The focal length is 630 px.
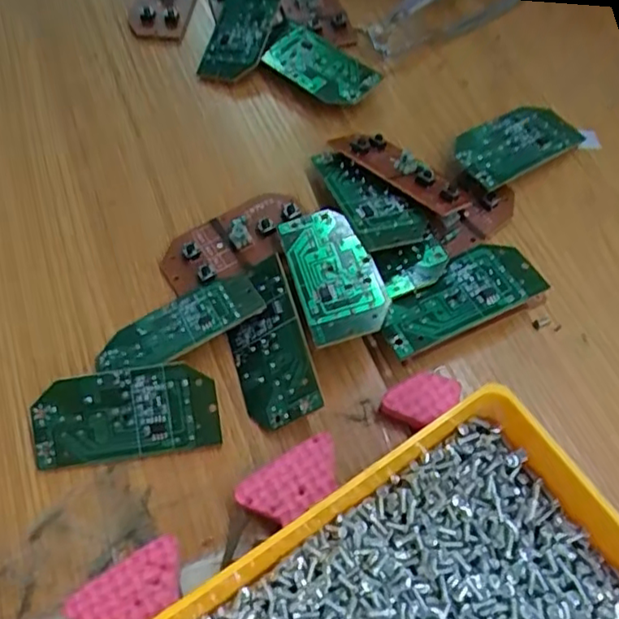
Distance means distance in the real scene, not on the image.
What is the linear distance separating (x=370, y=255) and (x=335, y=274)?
1.5 centimetres

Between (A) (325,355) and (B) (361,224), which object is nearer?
(A) (325,355)

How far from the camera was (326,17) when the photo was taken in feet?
1.028

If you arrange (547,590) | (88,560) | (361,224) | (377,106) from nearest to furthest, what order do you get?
1. (547,590)
2. (88,560)
3. (361,224)
4. (377,106)

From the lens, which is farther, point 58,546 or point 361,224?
point 361,224

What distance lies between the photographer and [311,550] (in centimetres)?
16.7

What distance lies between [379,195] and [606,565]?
14.7 centimetres

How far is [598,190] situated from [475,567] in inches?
6.70

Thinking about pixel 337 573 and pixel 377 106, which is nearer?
pixel 337 573

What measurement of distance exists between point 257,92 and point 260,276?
11.2 centimetres

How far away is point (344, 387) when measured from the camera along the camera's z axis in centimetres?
21.4

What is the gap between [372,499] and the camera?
17.5cm

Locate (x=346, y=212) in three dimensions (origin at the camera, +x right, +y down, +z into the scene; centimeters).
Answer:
(1.4, -3.7, 23.7)

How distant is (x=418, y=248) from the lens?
235mm

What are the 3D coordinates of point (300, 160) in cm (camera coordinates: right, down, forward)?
(-0.4, -6.6, 27.6)

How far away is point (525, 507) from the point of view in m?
0.170

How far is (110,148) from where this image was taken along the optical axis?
26.4cm

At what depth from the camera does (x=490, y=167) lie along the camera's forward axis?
0.827ft

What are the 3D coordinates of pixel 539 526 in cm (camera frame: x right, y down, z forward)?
(6.2, 5.8, 16.8)

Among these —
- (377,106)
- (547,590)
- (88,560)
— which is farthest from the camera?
(377,106)

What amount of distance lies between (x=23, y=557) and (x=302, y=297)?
0.396 ft

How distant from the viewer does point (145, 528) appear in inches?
7.75

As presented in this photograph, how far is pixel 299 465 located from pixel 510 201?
0.137 metres
